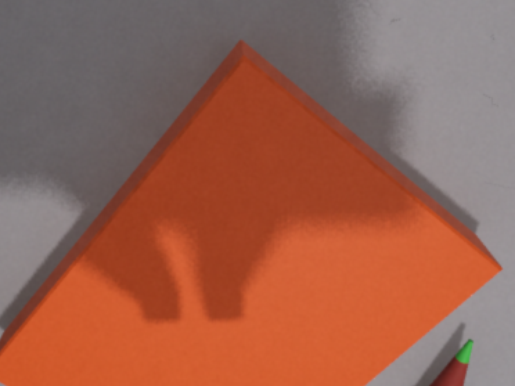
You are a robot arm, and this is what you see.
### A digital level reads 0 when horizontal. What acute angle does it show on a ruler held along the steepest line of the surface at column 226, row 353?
About 0°

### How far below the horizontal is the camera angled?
About 65°

